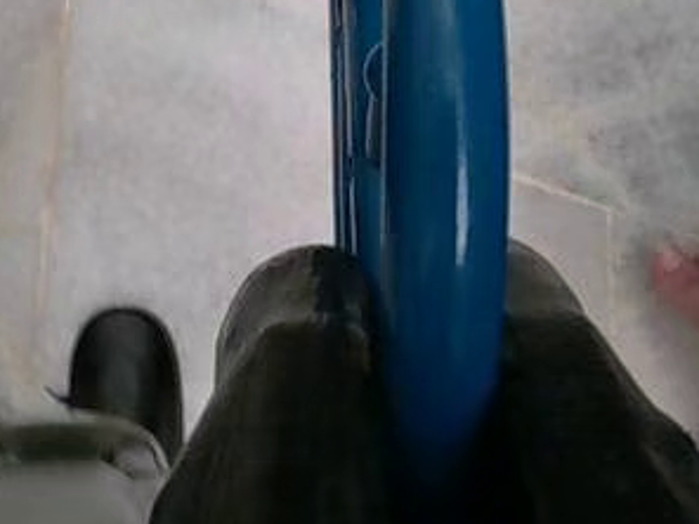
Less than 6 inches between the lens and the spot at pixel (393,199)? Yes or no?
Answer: yes
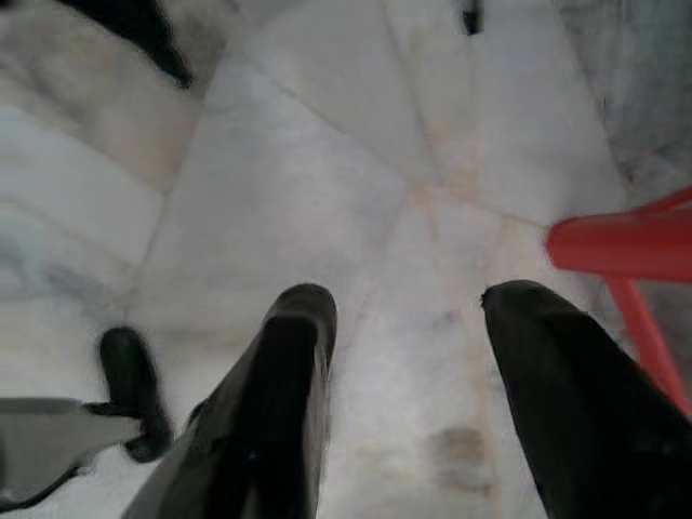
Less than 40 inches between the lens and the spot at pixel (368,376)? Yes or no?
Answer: yes
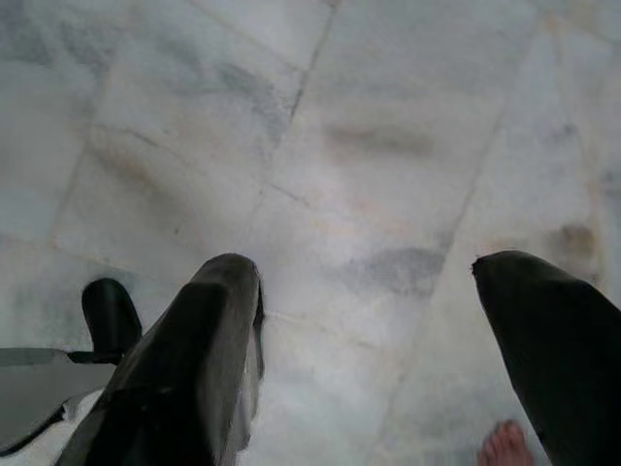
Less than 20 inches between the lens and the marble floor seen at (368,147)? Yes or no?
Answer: no
